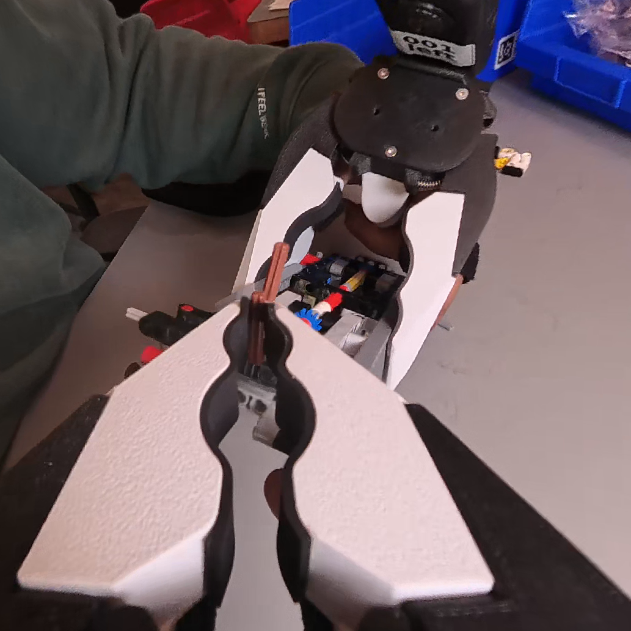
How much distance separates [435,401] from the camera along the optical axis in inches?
11.90

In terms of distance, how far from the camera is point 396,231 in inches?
11.86

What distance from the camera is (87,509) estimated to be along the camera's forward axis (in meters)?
0.068

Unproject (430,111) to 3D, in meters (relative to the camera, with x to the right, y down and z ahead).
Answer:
(0.054, -0.097, 0.256)

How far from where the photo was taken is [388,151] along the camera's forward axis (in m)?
0.255

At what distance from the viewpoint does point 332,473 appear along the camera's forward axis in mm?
79

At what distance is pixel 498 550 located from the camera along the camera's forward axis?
6.9 centimetres

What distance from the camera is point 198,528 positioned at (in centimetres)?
6.7

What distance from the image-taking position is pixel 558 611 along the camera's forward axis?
6.2 cm

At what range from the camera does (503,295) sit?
1.175 feet
